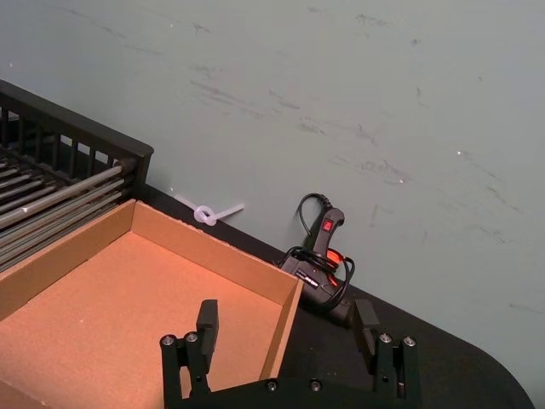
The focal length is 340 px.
How far does pixel x=77, y=103 lie from the point of view of this shot?
A. 46.6 cm B. 22.0 cm
A

Guess how far pixel x=473, y=116 is from the lens.
A. 32.7 cm B. 54.6 cm C. 11.7 cm D. 19.5 cm
A

From where this photo was taken, how far away is pixel x=330, y=323?
A. 128.9 cm B. 36.1 cm C. 55.2 cm D. 84.3 cm
B

depth from camera for pixel x=510, y=383
A. 19.1 cm B. 37.8 cm
B

Pixel x=375, y=157 is how far from the camera?
A. 16.3 cm B. 24.5 cm C. 55.4 cm D. 36.9 cm
D

How far away from the viewer does pixel x=434, y=192 sit?
A. 36.3 cm B. 4.6 cm C. 18.2 cm D. 9.1 cm
A

